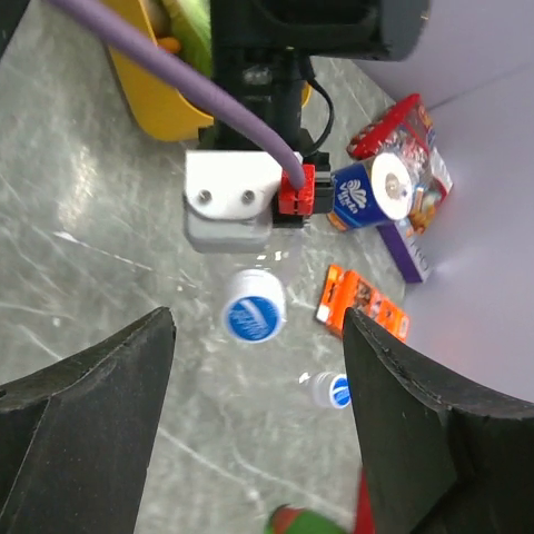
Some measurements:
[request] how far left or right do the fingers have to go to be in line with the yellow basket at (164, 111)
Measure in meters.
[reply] Left 0.111m
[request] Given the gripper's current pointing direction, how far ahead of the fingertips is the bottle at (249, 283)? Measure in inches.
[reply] Roughly 1.7in
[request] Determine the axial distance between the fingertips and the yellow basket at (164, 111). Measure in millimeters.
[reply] Roughly 336mm
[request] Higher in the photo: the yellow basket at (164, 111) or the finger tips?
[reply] The yellow basket at (164, 111)
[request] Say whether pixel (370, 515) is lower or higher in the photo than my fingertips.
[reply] Lower
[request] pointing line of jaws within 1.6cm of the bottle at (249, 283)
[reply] No
